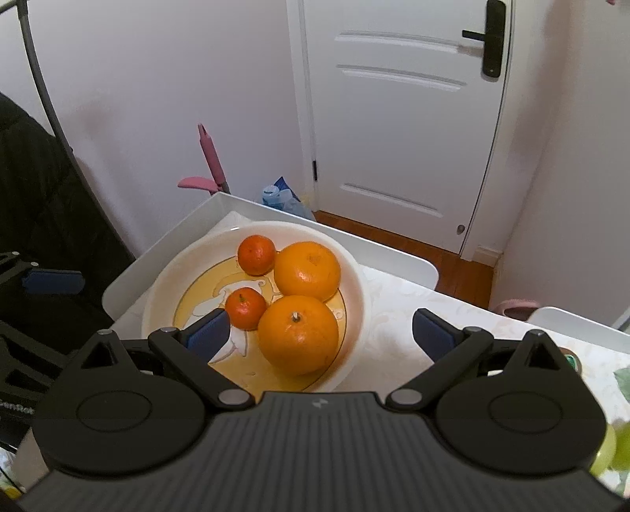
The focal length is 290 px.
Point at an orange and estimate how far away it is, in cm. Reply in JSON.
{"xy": [298, 331], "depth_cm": 19.2}
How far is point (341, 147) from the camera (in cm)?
123.6
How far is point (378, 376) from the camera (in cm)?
21.3
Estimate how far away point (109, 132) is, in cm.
53.8
